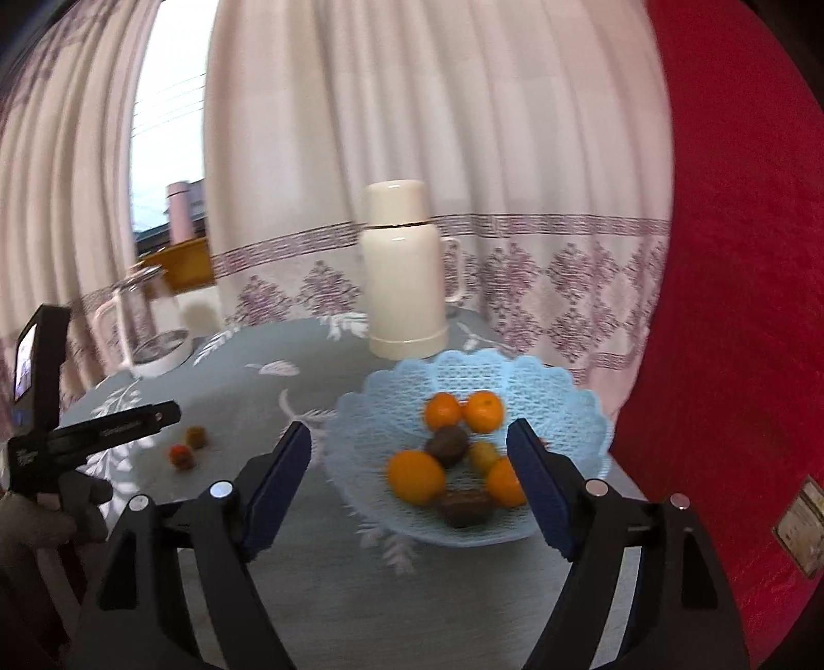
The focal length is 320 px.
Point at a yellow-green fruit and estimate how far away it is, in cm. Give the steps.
Position in the image: (484, 454)
Edges: (472, 468), (492, 443)
Span in the image = √((492 − 472)² + (468 − 443)²) = 32 px
Actual span ≈ 2.4 cm
Distance = focal length × actual span ÷ span in the image = 320 × 2.4 ÷ 32 = 24.0 cm
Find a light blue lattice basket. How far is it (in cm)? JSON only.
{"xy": [379, 422], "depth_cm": 28.2}
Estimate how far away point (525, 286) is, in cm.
74.8
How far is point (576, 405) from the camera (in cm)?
23.9
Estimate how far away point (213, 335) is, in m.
0.589
